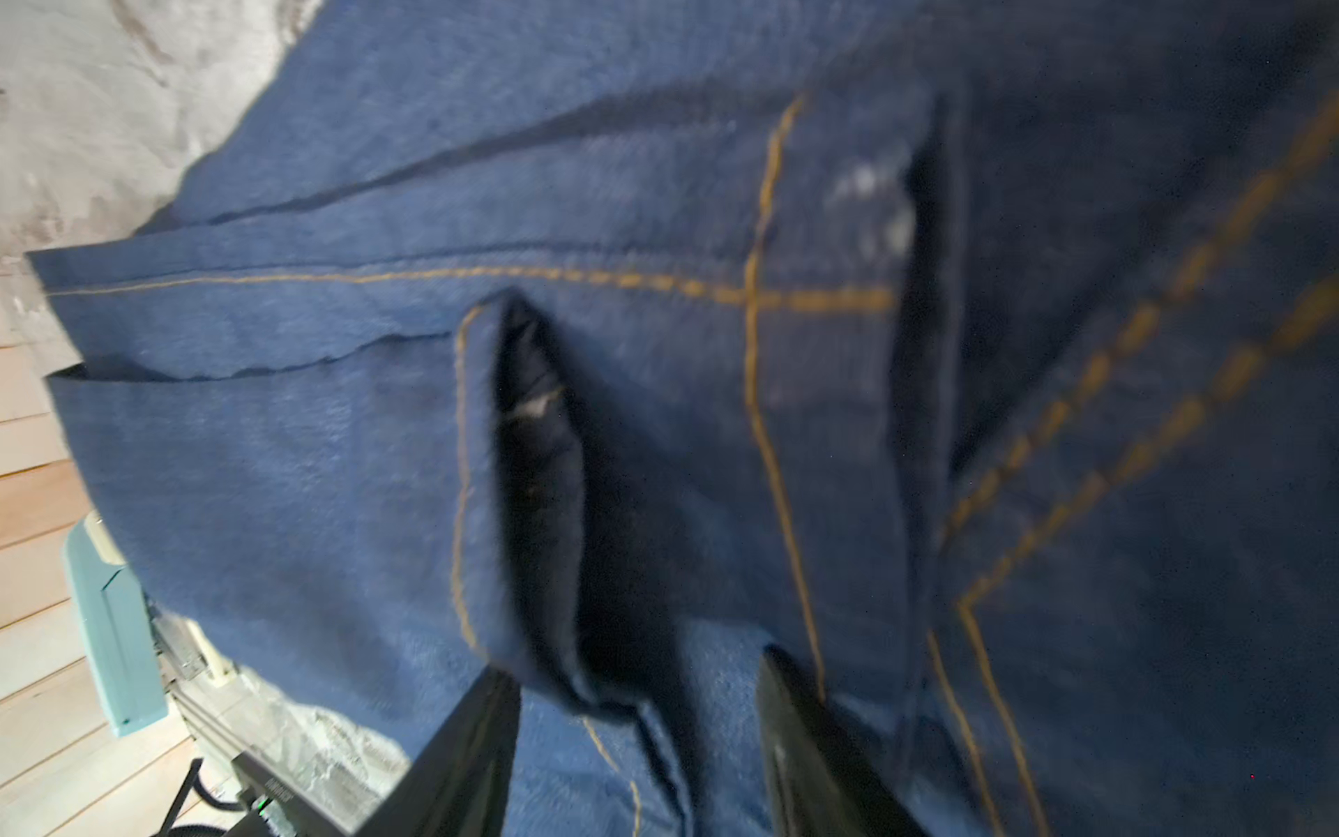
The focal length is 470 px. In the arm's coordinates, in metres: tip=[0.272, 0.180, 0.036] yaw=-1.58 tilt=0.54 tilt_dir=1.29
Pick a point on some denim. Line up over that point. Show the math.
Denim: at (634, 341)
Where the gripper would land: (677, 634)
Gap right in the image ≈ -0.004 m
Gap up in the image ≈ 0.064 m
Image right, in the arm's axes = (cos(yaw), sin(yaw)) = (cos(-1.58), sin(-1.58)) = (-0.009, -1.000)
Image up, in the arm's axes = (-sin(yaw), cos(yaw)) = (1.000, -0.009)
Move = gap right · image right + gap up · image up = -0.004 · (-0.009, -1.000) + 0.064 · (1.000, -0.009) = (0.064, 0.003) m
Target = tip + move = (0.272, 0.180) + (0.064, 0.003) = (0.336, 0.183) m
Length of the move = √(0.064² + 0.003²) = 0.064 m
Lined up before the move (within 0.02 m)? 0.064 ≥ 0.02, so no
